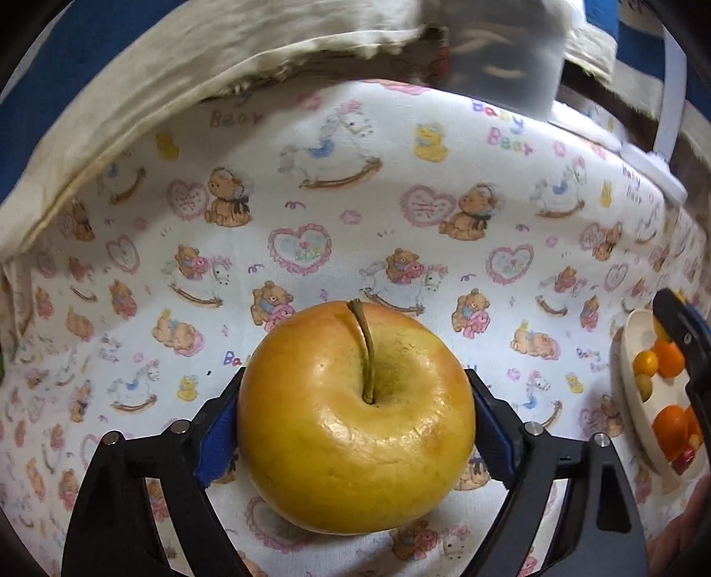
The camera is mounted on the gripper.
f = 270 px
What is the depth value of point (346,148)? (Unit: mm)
110mm
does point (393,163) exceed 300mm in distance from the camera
no
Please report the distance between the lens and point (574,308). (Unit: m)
0.177m
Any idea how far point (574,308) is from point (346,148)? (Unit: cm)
21.6cm
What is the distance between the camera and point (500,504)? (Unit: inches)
3.7in
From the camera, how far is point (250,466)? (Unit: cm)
6.7cm
